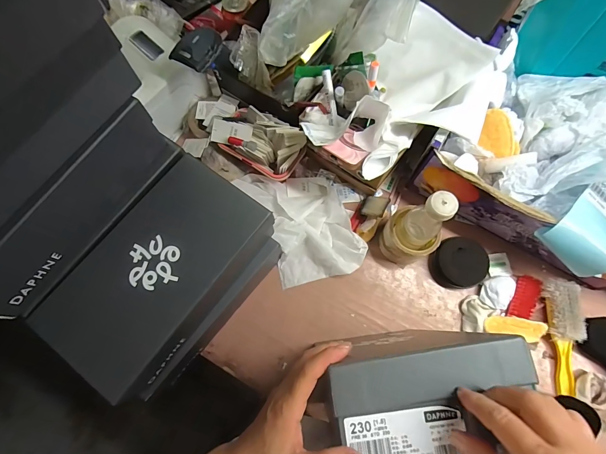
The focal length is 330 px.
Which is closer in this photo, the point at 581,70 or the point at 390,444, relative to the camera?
the point at 390,444

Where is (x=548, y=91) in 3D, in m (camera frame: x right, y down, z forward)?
(0.427, -0.236, 0.567)

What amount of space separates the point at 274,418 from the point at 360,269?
0.364 metres

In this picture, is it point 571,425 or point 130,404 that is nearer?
point 571,425

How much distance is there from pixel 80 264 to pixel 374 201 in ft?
1.576

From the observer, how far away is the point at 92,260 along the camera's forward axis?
1.434 ft

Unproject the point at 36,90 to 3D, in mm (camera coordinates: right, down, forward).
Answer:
(-251, -129, 306)

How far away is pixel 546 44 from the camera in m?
0.571

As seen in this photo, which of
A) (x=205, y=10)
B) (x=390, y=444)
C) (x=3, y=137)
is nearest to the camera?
(x=390, y=444)

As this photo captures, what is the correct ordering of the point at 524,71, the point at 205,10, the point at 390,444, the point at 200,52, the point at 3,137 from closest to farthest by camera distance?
the point at 390,444, the point at 3,137, the point at 200,52, the point at 524,71, the point at 205,10

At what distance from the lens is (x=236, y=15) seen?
65.3 centimetres

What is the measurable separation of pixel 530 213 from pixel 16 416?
71.78 inches

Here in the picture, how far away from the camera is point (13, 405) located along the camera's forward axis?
125.9 centimetres

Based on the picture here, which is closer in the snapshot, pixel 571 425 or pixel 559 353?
pixel 571 425

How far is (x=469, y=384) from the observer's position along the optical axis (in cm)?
28.2

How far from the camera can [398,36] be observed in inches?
20.74

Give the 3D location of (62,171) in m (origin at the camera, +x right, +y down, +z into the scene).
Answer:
(-0.267, -0.062, 0.361)

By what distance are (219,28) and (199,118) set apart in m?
0.270

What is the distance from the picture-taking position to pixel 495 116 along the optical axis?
1.814 feet

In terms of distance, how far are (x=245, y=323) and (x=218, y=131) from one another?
1.206 ft

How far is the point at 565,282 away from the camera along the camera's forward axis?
22.06 inches

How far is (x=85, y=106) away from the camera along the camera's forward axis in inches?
13.68

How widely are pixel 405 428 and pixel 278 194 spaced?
1.445ft
